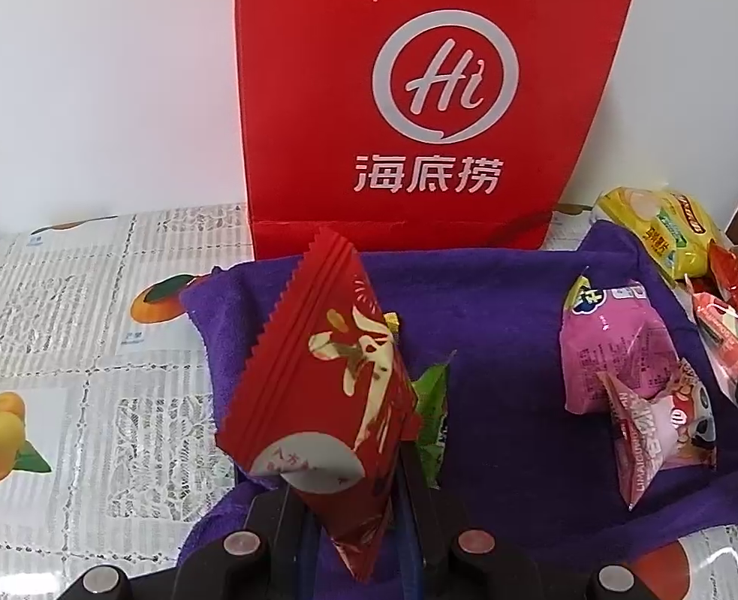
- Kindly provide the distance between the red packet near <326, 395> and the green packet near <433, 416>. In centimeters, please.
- 12.5 centimeters
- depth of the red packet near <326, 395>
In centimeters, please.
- 7.6 centimeters
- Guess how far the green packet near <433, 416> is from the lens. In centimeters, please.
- 19.1 centimeters
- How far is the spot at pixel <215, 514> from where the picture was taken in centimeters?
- 16.7 centimeters
